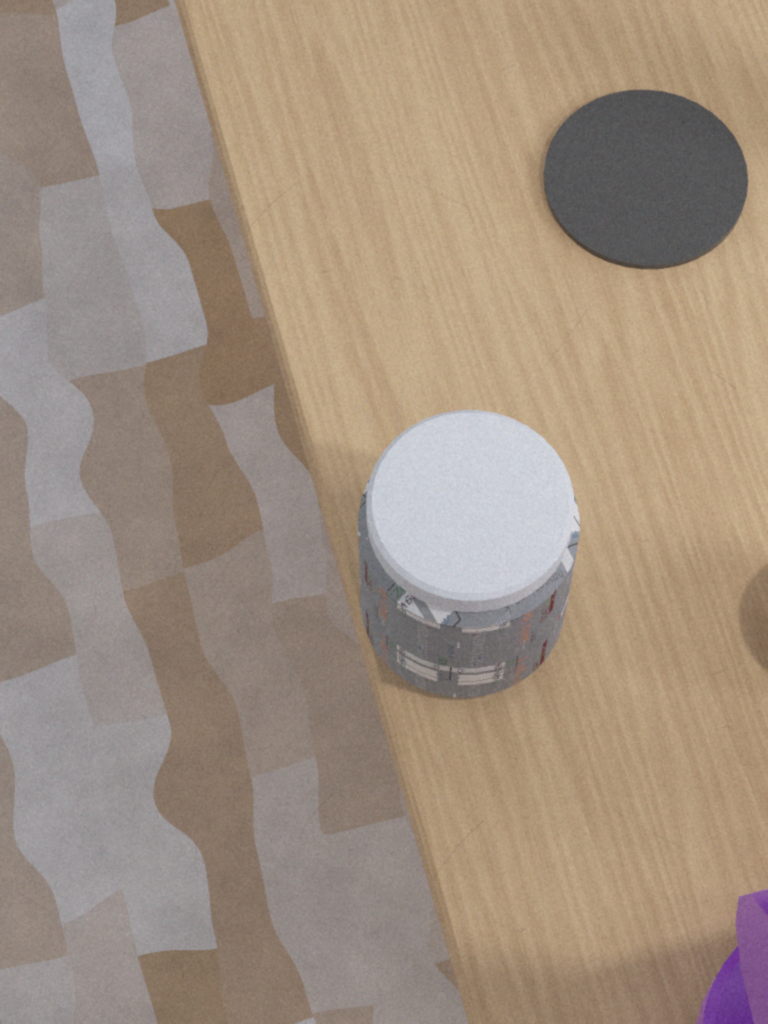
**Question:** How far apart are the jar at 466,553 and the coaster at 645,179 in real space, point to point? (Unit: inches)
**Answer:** Best guess: 9.8 inches.

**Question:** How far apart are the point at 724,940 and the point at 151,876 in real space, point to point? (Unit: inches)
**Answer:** Best guess: 29.6 inches.

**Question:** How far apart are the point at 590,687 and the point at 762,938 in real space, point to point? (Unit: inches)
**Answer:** Best guess: 8.1 inches.

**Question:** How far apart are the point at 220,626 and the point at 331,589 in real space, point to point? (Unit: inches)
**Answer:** Best guess: 3.2 inches.

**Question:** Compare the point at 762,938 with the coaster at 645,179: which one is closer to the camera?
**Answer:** the point at 762,938

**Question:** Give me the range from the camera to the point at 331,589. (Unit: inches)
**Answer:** Close to 64.7 inches.

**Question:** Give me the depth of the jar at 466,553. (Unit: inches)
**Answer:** It's about 32.4 inches away.

